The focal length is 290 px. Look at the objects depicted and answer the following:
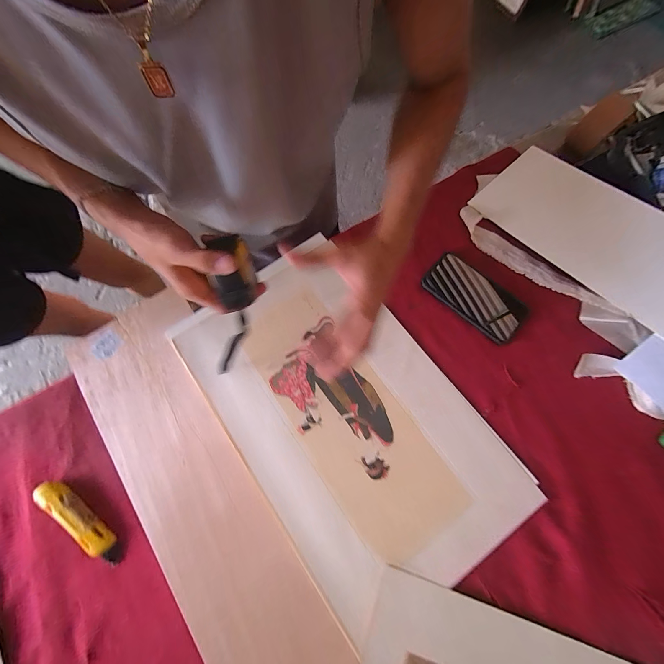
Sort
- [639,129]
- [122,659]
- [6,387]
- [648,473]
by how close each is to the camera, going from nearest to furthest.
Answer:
[122,659], [648,473], [639,129], [6,387]

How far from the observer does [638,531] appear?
38.0cm

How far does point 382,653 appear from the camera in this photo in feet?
1.14

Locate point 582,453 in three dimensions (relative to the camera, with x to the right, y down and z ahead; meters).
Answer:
(0.350, 0.170, 0.405)

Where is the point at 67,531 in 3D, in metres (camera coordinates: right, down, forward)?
(-0.353, 0.266, 0.387)

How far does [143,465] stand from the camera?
415 millimetres

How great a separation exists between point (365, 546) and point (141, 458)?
0.34 meters

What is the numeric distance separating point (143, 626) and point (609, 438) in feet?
2.21

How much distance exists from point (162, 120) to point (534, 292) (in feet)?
1.76

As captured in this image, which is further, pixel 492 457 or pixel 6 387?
pixel 6 387

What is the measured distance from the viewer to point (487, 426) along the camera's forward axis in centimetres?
41.8

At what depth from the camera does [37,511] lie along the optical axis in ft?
1.34

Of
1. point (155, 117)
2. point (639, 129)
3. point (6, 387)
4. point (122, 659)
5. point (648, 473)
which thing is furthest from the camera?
point (6, 387)

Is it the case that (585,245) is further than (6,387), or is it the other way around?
(6,387)

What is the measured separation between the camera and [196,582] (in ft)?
1.23

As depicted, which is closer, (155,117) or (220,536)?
(155,117)

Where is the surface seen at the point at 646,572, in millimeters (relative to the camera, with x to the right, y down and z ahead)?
(398, 304, 367)

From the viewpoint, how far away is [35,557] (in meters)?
0.39

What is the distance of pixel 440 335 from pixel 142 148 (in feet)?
1.38

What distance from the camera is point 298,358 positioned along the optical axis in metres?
0.45

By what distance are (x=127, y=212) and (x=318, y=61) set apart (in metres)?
0.21

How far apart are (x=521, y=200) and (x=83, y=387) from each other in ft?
2.97

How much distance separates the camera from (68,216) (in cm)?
61.2
